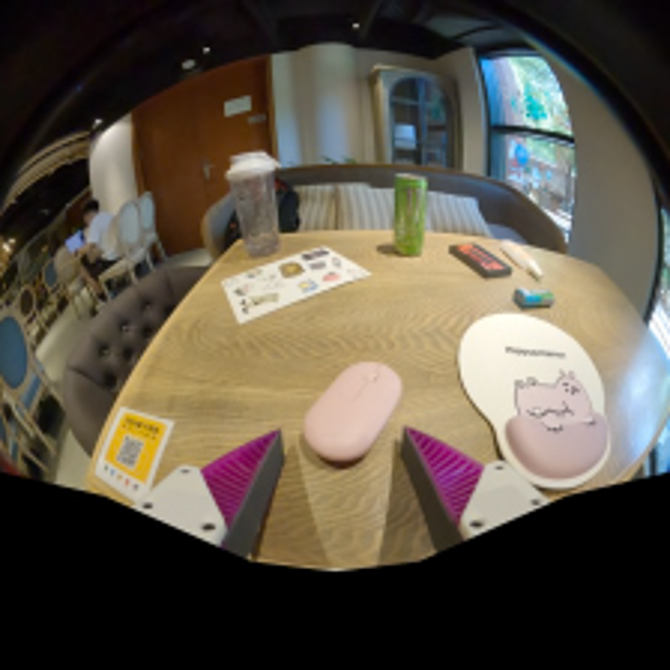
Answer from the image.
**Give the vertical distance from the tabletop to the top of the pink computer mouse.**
0.023 m.

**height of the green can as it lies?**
0.144 m.

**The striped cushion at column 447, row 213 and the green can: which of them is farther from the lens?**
The striped cushion.

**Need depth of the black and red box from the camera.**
0.399 m.

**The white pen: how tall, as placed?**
0.017 m.

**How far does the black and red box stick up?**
0.015 m.

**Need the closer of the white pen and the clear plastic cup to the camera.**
The clear plastic cup.

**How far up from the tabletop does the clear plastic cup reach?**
0.202 m.

